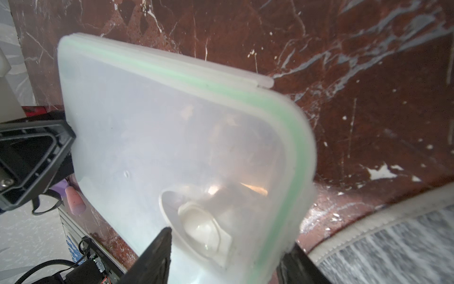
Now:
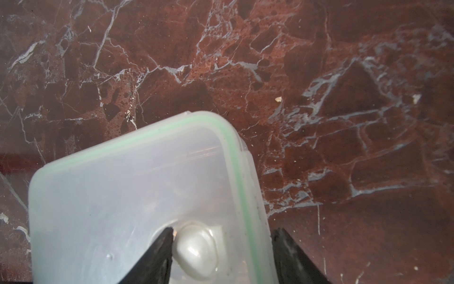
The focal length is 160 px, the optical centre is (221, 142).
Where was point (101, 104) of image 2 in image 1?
[116, 6]
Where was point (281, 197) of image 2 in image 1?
[374, 41]
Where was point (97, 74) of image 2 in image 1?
out of view
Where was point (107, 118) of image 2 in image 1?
[125, 21]
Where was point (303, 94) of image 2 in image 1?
out of view
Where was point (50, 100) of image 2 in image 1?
[73, 26]
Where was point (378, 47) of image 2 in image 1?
out of view
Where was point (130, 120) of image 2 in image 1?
[148, 11]
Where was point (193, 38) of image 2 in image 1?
out of view
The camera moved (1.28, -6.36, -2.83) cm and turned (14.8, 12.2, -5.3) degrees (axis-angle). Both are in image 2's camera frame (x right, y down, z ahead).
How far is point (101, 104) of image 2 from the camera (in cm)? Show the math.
Match in image 1: (116, 6)
Lens distortion: small, but non-square pixels can throw off triangulation
Depth ≈ 22.2 cm
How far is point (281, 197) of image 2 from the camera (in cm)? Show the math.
Match in image 1: (374, 41)
Lens distortion: small, but non-square pixels can throw off triangulation
Depth ≈ 14.1 cm
